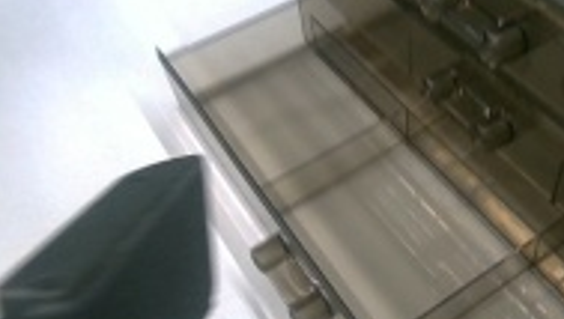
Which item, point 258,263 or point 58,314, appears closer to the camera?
point 58,314

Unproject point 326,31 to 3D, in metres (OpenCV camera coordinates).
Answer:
(0.020, -0.055, 0.278)

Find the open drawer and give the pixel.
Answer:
(461, 284)

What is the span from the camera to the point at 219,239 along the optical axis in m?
0.242

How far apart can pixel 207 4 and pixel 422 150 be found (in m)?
0.152

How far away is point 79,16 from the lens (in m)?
0.345

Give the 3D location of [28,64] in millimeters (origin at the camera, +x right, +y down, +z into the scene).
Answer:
(-115, -45, 324)

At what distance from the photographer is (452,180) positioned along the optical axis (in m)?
0.234

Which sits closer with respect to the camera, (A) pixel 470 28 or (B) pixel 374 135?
(A) pixel 470 28

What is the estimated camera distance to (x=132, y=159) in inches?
10.82

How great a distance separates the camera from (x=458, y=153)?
223 millimetres

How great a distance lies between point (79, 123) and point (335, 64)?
112mm

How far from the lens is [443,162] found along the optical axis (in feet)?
0.782

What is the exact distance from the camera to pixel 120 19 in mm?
341

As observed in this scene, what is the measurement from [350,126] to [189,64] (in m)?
0.070

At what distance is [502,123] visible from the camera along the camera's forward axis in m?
0.185

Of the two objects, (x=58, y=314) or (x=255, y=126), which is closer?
(x=58, y=314)

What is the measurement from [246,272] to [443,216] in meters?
0.072
